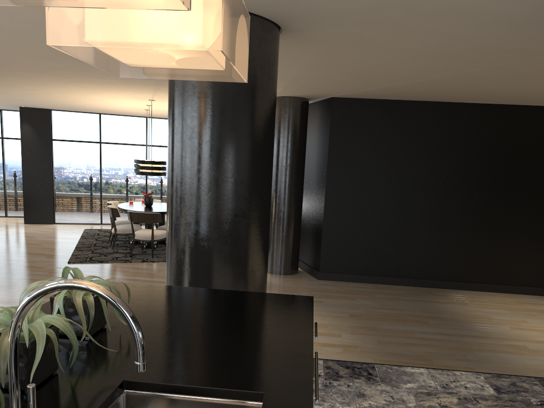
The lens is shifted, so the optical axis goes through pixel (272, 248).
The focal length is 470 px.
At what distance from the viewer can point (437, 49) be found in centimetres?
392

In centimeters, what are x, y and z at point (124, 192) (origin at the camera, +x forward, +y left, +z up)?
(1195, 377, 145)

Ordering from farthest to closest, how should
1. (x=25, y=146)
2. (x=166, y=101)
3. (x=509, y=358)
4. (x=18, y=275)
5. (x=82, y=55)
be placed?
(x=25, y=146) > (x=166, y=101) > (x=18, y=275) > (x=509, y=358) > (x=82, y=55)

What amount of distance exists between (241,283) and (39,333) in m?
2.35

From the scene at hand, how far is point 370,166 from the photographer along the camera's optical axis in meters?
6.93

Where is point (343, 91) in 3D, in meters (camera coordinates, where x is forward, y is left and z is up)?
(6.30, -0.97, 2.11)

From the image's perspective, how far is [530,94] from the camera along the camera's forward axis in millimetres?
5759

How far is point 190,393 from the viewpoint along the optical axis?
4.52 ft

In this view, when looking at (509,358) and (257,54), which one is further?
(509,358)

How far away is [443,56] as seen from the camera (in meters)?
4.14

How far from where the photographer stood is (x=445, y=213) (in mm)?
6955

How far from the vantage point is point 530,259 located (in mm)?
6960

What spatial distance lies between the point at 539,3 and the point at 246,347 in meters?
2.69

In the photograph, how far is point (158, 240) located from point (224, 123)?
5.28 m

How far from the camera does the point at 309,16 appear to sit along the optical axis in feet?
10.6

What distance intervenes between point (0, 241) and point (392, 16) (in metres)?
8.47

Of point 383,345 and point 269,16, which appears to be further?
point 383,345

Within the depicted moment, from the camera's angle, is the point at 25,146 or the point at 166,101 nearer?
the point at 166,101

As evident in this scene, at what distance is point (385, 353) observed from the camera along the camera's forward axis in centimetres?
449

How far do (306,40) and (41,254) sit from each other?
621 centimetres

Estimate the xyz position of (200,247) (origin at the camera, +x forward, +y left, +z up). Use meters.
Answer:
(3.38, 0.52, 0.01)

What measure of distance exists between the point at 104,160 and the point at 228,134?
934 cm

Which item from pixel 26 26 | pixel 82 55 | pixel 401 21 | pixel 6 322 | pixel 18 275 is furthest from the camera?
pixel 18 275
